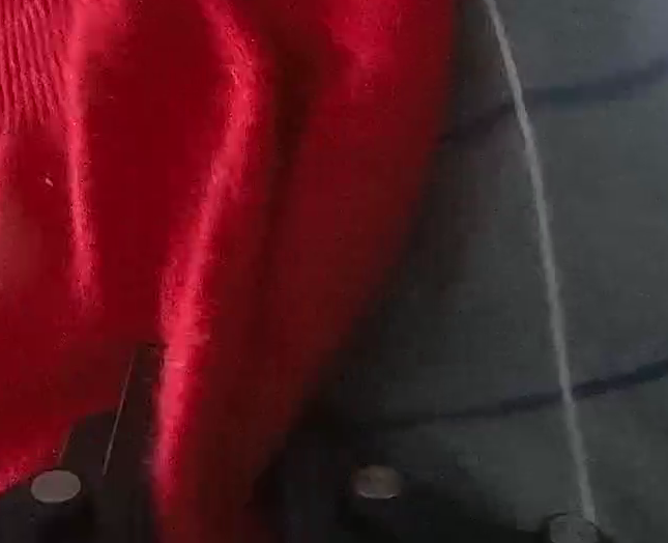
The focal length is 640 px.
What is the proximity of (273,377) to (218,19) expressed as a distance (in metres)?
0.069

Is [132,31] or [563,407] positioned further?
[132,31]

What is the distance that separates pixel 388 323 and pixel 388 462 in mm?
24

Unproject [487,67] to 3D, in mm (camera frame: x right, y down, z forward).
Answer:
(31, -38, 118)

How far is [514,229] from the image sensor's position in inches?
4.18

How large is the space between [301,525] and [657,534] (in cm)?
5.5

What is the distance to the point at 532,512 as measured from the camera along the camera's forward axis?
3.62 inches

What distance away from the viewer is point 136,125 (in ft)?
0.389

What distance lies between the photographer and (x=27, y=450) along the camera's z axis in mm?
120

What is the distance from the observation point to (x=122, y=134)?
118 mm

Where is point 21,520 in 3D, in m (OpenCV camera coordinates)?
(-0.038, 0.033, 0.070)

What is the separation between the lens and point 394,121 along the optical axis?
10.8cm

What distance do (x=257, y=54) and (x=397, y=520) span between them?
0.269 ft

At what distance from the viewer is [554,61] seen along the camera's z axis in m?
0.113

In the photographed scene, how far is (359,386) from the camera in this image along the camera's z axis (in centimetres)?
11.0

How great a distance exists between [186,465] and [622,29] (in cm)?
11.0

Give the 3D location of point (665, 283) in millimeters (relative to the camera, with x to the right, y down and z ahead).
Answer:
(55, 3, 95)

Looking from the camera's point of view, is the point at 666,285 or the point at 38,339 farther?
the point at 38,339

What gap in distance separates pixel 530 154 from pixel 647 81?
0.028 meters

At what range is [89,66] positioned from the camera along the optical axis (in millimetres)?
119
